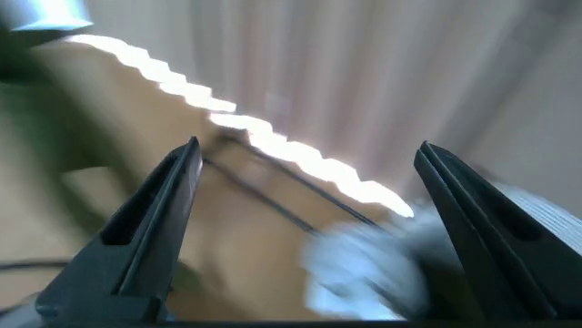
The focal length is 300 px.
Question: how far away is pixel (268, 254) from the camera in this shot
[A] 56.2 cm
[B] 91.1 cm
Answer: [B] 91.1 cm

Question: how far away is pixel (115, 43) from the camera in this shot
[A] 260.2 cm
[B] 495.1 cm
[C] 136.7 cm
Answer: [C] 136.7 cm

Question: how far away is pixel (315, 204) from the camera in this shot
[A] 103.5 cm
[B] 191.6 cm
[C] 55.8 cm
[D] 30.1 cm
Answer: [A] 103.5 cm

